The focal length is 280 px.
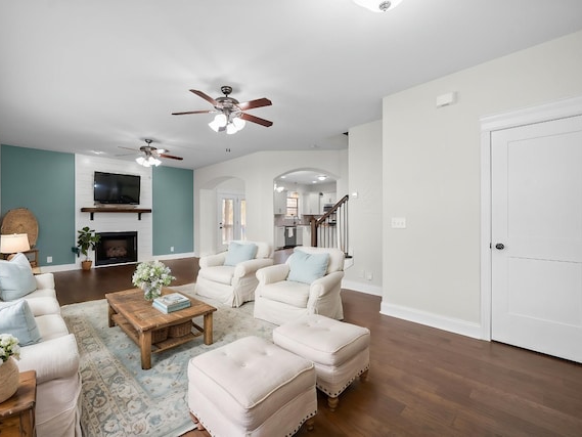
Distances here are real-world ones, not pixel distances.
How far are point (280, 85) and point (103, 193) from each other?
5.78 metres

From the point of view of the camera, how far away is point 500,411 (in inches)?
73.5

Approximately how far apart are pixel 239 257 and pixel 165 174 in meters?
5.02

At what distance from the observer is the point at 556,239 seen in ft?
8.47

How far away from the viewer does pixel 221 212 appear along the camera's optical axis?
30.5ft

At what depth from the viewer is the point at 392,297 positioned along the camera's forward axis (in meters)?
3.56

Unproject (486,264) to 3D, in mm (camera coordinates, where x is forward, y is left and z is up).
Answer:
(2912, -1980, -468)

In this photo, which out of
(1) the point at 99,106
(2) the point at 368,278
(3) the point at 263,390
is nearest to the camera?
(3) the point at 263,390

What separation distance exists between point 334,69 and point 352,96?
744 millimetres

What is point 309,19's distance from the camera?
2.17 meters

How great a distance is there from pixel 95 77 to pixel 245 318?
3.20m

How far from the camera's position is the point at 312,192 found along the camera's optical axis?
12.2 meters

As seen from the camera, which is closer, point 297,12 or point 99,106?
point 297,12

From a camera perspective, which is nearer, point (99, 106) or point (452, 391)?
point (452, 391)

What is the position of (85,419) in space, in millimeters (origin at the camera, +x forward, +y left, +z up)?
(1692, 1282, -1248)

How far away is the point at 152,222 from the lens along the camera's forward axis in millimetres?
7760

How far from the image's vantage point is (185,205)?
8.45 m

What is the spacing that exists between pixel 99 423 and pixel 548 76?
173 inches

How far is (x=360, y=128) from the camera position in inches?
182

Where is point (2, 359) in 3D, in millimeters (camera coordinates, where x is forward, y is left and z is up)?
(1138, 1223, -597)

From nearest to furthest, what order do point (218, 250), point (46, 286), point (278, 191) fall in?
1. point (46, 286)
2. point (218, 250)
3. point (278, 191)

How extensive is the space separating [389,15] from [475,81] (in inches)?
55.7

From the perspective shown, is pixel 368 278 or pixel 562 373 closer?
pixel 562 373
